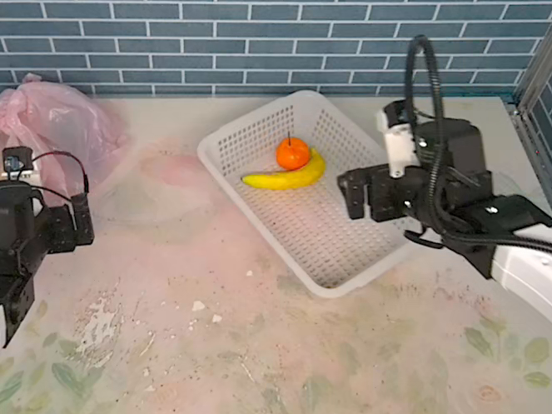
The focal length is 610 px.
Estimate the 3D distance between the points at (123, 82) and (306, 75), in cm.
37.5
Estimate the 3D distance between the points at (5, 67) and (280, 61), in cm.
54.9
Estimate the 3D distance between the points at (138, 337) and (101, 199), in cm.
26.9
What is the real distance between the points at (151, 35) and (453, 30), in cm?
57.2
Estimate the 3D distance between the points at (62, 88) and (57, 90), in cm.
0.9
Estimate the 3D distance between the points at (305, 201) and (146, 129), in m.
0.343
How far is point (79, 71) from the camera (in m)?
1.233
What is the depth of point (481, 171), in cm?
64.8
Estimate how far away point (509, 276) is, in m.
0.578
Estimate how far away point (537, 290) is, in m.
0.554
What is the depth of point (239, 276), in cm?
98.8
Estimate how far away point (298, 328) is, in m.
0.935
